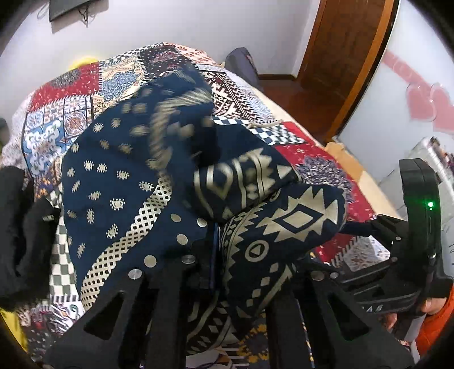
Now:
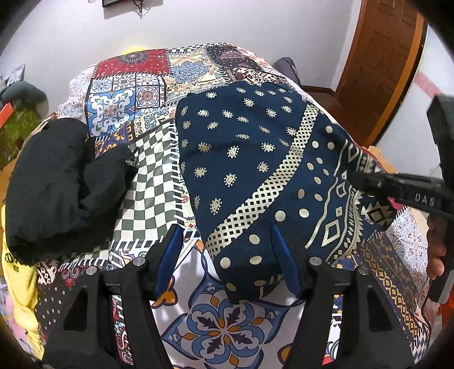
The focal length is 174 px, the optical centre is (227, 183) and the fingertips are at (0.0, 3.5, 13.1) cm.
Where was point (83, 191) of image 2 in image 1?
[19, 253]
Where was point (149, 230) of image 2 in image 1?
[72, 285]
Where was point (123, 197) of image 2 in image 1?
[50, 253]
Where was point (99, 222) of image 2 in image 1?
[41, 276]
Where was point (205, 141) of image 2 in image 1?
[69, 208]
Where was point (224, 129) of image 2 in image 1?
[83, 189]
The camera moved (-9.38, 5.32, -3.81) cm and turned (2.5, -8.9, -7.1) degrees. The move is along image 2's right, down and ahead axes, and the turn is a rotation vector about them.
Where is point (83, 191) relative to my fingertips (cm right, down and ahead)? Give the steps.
Same point in image 1: (19, 253)
Lens distortion: too large to triangulate
Estimated depth ≈ 15.3 cm
Right of the camera ≈ -17.0 cm
Down from the camera ≈ 1.0 cm
Offset = (right, down, depth) − fingertips = (-17.0, 1.0, 15.3) − (0.0, 3.5, 13.1) = (-17.0, -2.5, 2.2) cm
Between the fingers? no
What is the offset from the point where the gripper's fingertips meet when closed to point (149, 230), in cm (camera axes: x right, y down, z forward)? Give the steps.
Same point in image 1: (72, 285)
Lens distortion: too large to triangulate
Estimated depth ≈ 18.0 cm
Right of the camera ≈ -8.9 cm
Down from the camera ≈ 5.4 cm
Offset = (right, down, depth) − fingertips = (-8.9, 5.4, 18.0) − (0.0, 3.5, 13.1) = (-8.9, 1.9, 4.9) cm
Between the fingers? no
